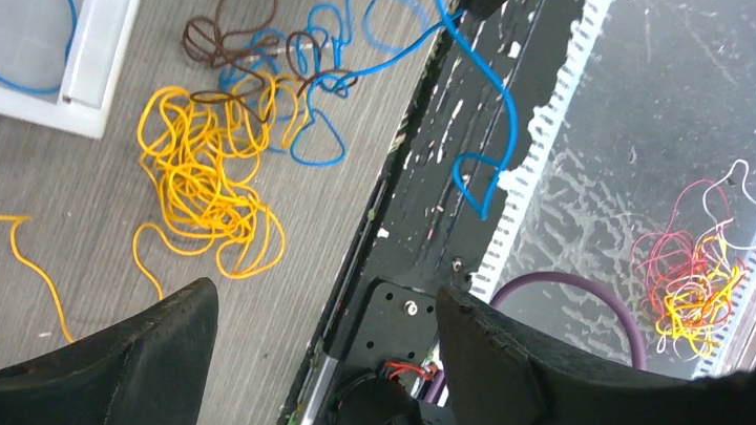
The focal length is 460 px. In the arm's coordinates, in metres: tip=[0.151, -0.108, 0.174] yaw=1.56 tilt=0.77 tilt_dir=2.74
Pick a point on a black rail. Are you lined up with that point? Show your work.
Black rail: at (507, 118)
Going straight down, the gripper lands at: (245, 222)
Error right in the picture ~ 0.212 m
Error up in the picture ~ 0.073 m
Picture right, in the arm's axes = (cos(yaw), sin(yaw)) = (cos(1.56), sin(1.56)) = (0.011, 1.000)
Picture up, in the arm's axes = (-sin(yaw), cos(yaw)) = (-1.000, 0.011)
Move = error right * picture right + error up * picture up = 0.212 * (0.011, 1.000) + 0.073 * (-1.000, 0.011) = (-0.071, 0.213) m
New position = tip + move = (0.151, -0.108) + (-0.071, 0.213) = (0.080, 0.105) m
Length of the move = sqrt((-0.071)**2 + 0.213**2) = 0.225 m
Lined up (within 0.02 m)? 0.225 >= 0.02, so no
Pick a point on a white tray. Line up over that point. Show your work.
White tray: at (98, 65)
Going straight down, the gripper lands at: (245, 222)
Error right in the picture ~ -0.076 m
Error up in the picture ~ 0.088 m
Picture right, in the arm's axes = (cos(yaw), sin(yaw)) = (cos(1.56), sin(1.56)) = (0.011, 1.000)
Picture up, in the arm's axes = (-sin(yaw), cos(yaw)) = (-1.000, 0.011)
Move = error right * picture right + error up * picture up = -0.076 * (0.011, 1.000) + 0.088 * (-1.000, 0.011) = (-0.089, -0.075) m
New position = tip + move = (0.151, -0.108) + (-0.089, -0.075) = (0.062, -0.183) m
Length of the move = sqrt((-0.089)**2 + (-0.075)**2) = 0.116 m
Lined up to begin with (within 0.02 m)? 0.116 >= 0.02, so no
